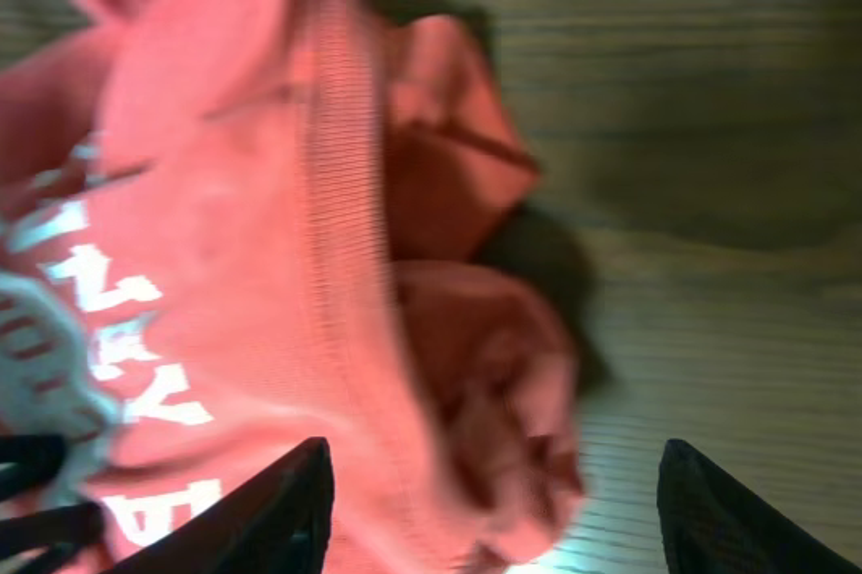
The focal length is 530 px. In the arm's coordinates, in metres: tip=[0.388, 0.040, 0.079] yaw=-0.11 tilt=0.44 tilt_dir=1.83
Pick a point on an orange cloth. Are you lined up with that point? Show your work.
Orange cloth: at (312, 168)
Where the gripper would land: (529, 405)
Gap right in the picture ≈ -0.053 m
Gap up in the picture ≈ 0.065 m
Picture right, in the arm's axes = (cos(yaw), sin(yaw)) = (cos(-0.11), sin(-0.11)) = (0.994, -0.110)
Picture up, in the arm's axes = (-sin(yaw), cos(yaw)) = (0.110, 0.994)
Move = gap right * picture right + gap up * picture up = -0.053 * (0.994, -0.110) + 0.065 * (0.110, 0.994) = (-0.046, 0.070) m
Target = tip + move = (0.388, 0.040) + (-0.046, 0.070) = (0.342, 0.110) m
Distance to move = sqrt((-0.046)^2 + 0.070^2) = 0.084 m
Lined up (within 0.02 m)? 0.084 >= 0.02, so no
